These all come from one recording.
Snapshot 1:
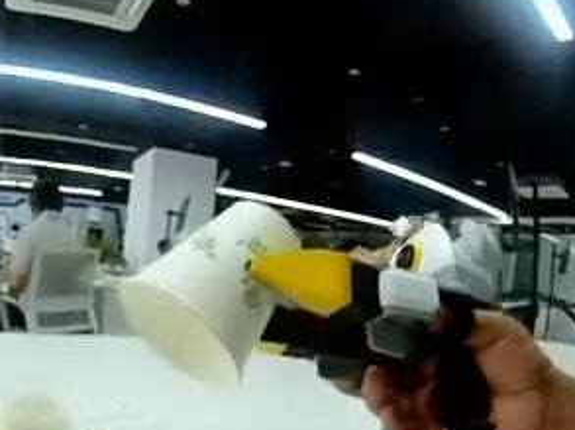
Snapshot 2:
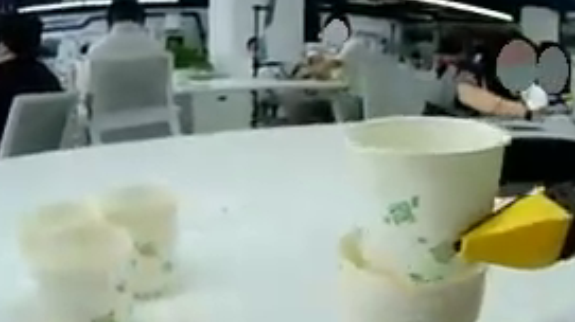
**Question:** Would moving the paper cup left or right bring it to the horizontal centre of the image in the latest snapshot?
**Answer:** left

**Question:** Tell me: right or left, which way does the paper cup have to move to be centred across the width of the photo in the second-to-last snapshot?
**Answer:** right

